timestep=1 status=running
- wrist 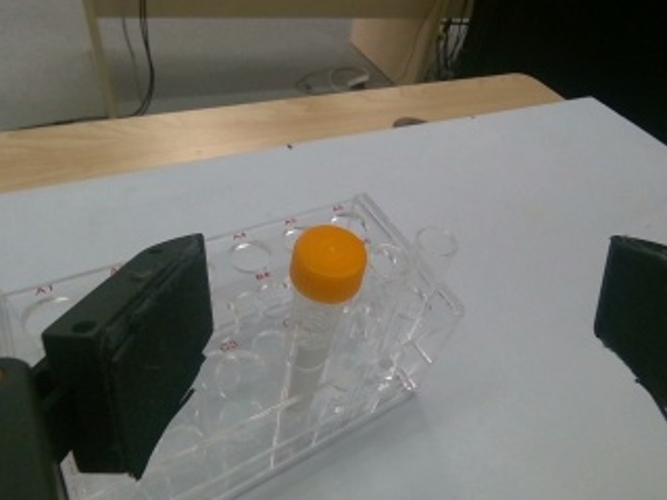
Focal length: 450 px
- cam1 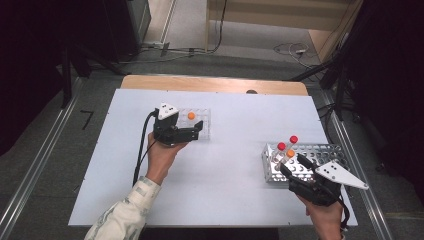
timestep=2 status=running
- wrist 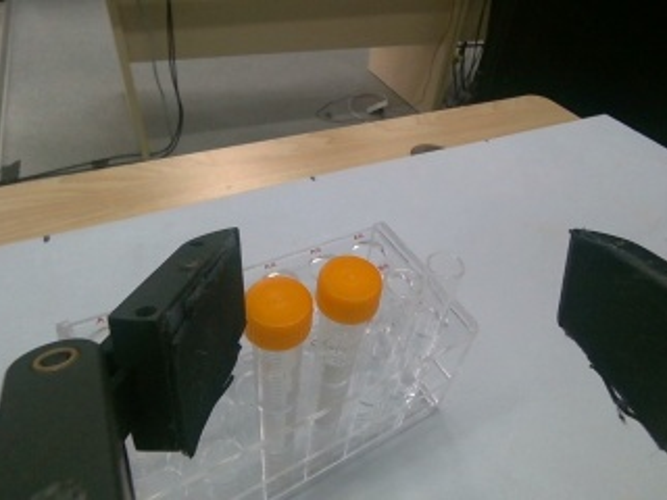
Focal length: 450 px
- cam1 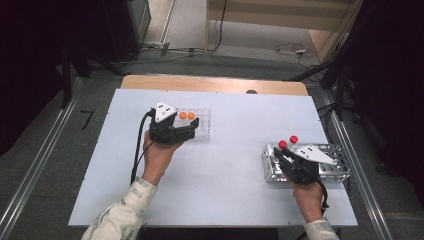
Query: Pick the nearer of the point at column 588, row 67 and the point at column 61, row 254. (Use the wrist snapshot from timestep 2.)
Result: the point at column 61, row 254
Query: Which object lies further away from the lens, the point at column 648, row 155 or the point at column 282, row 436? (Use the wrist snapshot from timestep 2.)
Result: the point at column 648, row 155
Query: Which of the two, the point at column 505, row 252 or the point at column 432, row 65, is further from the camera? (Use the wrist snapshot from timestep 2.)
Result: the point at column 432, row 65
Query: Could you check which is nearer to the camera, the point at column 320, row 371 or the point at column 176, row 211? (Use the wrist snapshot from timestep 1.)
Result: the point at column 320, row 371
